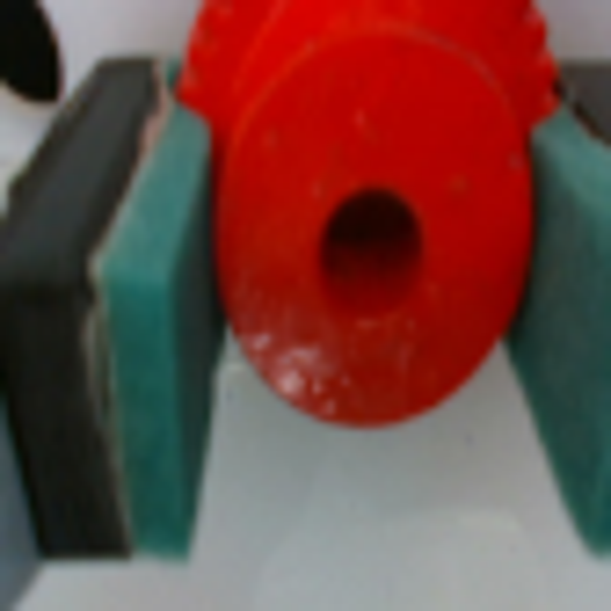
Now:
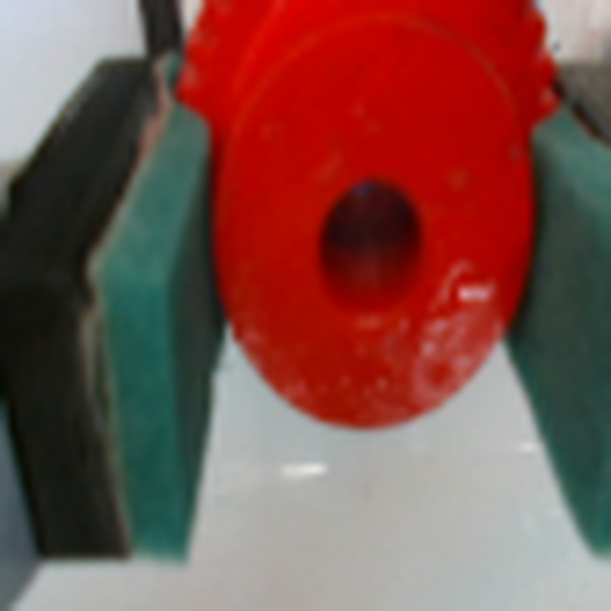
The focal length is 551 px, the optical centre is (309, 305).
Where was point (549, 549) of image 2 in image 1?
out of view
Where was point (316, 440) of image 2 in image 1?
[280, 523]
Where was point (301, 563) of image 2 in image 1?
out of view
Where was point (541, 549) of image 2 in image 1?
out of view
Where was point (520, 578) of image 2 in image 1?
out of view
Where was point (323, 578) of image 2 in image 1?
out of view
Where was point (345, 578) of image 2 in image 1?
out of view
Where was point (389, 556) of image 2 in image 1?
out of view
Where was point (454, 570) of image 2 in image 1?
out of view
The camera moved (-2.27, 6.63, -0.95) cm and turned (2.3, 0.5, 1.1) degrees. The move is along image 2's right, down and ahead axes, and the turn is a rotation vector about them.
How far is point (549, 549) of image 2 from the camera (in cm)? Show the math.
Match in image 1: out of view, so can't triangulate
Depth ~ 37.9 cm
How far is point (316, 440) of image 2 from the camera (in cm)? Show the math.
Match in image 1: (280, 523)
Lens distortion: too large to triangulate
Depth ~ 32.9 cm
